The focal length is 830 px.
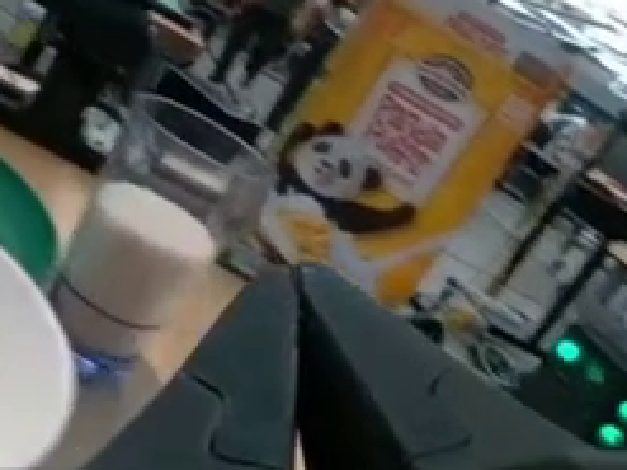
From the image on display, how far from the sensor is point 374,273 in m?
0.73

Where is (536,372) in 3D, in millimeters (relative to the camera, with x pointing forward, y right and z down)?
(3839, 961, 595)

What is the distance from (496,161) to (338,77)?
155 mm

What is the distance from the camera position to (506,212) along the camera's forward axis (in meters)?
4.65

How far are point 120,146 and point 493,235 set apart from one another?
4.37 meters

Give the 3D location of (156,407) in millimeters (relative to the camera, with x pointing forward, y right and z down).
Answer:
(66, -13, 14)

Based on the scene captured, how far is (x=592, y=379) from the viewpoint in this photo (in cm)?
371.9

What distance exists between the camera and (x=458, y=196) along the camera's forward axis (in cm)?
72.0

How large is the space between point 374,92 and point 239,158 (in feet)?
0.75

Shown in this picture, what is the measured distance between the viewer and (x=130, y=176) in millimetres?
416

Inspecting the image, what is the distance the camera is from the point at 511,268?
4.61 meters

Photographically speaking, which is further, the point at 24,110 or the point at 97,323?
the point at 24,110

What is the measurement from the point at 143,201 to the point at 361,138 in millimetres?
306

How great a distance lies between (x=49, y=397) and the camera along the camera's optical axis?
0.28 meters

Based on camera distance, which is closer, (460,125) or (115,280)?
(115,280)

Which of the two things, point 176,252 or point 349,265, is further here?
point 349,265

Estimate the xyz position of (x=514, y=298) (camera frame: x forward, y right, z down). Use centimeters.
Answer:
(458.9, 104.0, 32.6)

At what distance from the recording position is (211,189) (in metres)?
0.41

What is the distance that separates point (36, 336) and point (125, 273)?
0.12 meters

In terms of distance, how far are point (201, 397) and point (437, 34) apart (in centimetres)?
62.7

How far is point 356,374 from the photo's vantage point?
0.08 m
